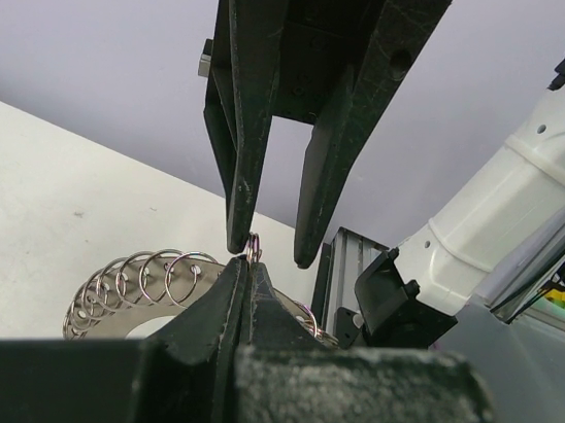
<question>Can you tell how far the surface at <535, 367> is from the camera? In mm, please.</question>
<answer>595 millimeters</answer>
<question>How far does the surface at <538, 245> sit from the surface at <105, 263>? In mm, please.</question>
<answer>625 millimeters</answer>
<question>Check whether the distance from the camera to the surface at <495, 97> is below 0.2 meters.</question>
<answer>No</answer>
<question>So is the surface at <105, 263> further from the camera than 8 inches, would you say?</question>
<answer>Yes</answer>
